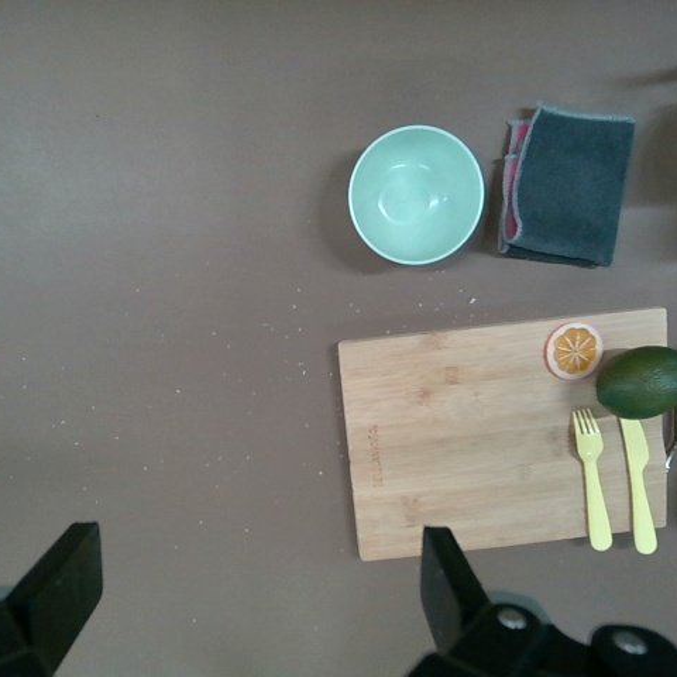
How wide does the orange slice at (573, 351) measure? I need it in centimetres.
5.7

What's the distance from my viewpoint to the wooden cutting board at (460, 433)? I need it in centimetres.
55.7

